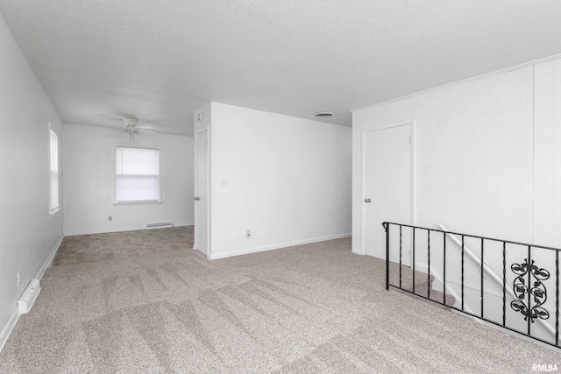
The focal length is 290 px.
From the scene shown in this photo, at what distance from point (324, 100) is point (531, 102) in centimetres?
232

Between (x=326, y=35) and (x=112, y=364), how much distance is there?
284 centimetres

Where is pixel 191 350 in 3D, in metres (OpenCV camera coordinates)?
(-0.62, 1.14, 1.98)

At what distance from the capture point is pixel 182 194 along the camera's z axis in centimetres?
760

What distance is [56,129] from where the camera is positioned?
5012mm

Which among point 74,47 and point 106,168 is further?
point 106,168

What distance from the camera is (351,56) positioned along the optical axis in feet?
8.98

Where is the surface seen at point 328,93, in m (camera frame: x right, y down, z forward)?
(0.65, -1.27, 3.86)

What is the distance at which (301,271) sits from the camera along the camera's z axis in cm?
373

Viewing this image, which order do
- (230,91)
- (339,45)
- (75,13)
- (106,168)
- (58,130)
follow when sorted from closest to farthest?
(75,13), (339,45), (230,91), (58,130), (106,168)

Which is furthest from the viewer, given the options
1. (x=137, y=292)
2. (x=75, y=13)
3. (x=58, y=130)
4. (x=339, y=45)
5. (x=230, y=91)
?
(x=58, y=130)

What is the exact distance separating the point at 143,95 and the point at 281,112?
216 centimetres

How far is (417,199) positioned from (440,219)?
0.38 m

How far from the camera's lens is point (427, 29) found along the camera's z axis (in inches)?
88.6

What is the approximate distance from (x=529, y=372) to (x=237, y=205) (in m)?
3.75

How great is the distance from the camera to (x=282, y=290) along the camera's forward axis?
3098 millimetres

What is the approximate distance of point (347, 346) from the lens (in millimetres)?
2043

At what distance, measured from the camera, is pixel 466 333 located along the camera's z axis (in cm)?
222

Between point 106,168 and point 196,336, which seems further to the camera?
point 106,168

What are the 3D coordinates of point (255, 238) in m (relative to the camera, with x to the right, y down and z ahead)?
(-0.42, 0.88, 4.85)

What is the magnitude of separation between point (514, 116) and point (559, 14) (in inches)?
45.9

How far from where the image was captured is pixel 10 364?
1826 mm

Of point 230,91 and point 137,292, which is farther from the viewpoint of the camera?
point 230,91
